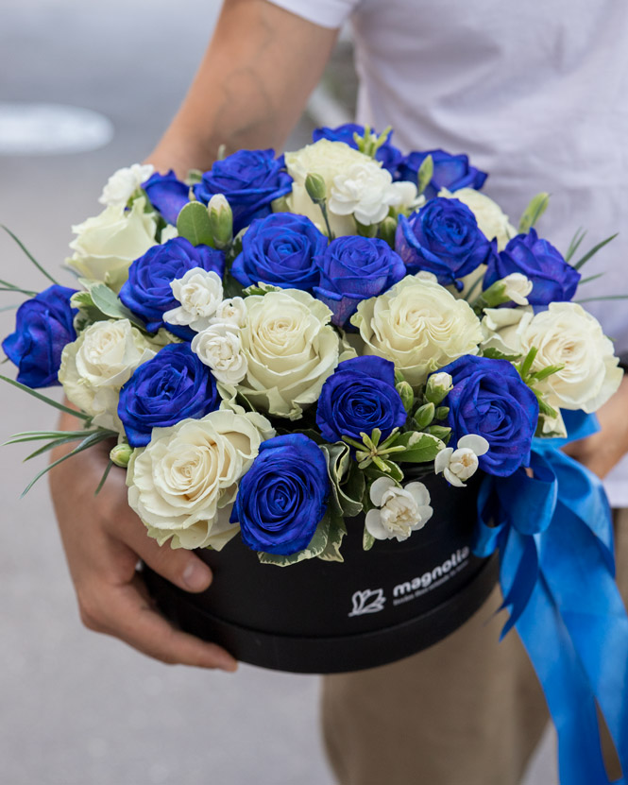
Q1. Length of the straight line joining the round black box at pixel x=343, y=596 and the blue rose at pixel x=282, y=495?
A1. My estimate is 12.2 centimetres.

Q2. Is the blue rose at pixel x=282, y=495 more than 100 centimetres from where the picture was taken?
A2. No

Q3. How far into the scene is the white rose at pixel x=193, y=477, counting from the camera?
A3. Roughly 68.8 centimetres.

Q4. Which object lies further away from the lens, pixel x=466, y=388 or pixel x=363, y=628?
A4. My answer is pixel x=363, y=628.

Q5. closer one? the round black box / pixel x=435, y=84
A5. The round black box is closer to the camera.

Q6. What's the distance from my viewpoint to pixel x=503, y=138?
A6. Depth: 93.0 centimetres.

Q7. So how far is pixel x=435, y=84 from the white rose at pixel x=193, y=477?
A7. Estimated: 40.5 centimetres.

